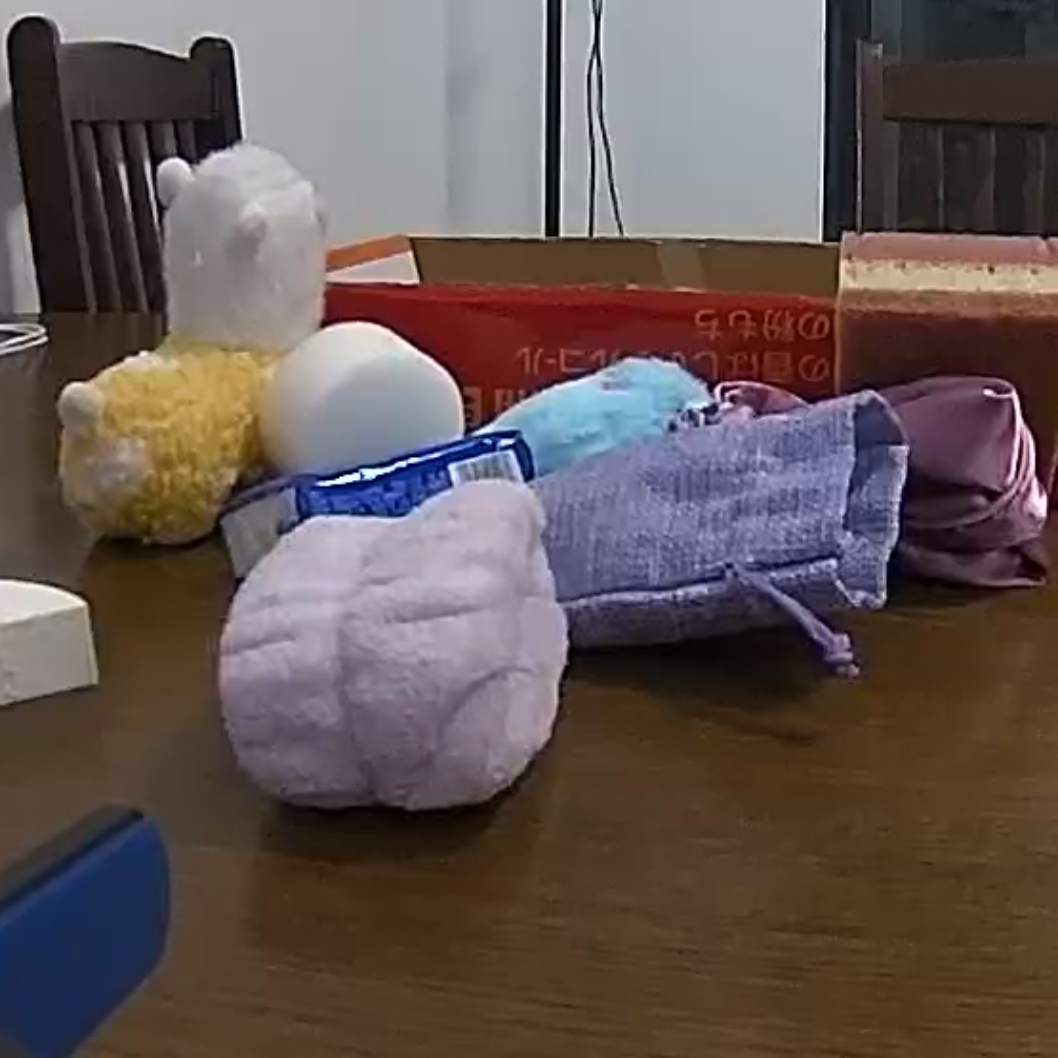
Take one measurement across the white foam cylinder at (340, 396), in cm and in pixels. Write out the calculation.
Real span: about 6.0 cm
Edge pixels: (262, 413), (449, 373)
Span in pixels = sqrt((449 - 262)^2 + (413 - 373)^2) = 191 px
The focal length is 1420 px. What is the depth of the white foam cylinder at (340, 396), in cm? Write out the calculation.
Depth = focal length * real span / span in pixels = 1420 * 6.0 / 191 = 44.6 cm
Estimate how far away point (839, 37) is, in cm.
216.4
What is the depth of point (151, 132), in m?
1.28
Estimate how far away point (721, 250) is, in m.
0.71
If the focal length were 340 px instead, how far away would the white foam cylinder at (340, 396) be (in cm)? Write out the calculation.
Depth = focal length * real span / span in pixels = 340 * 6.0 / 191 = 10.7 cm
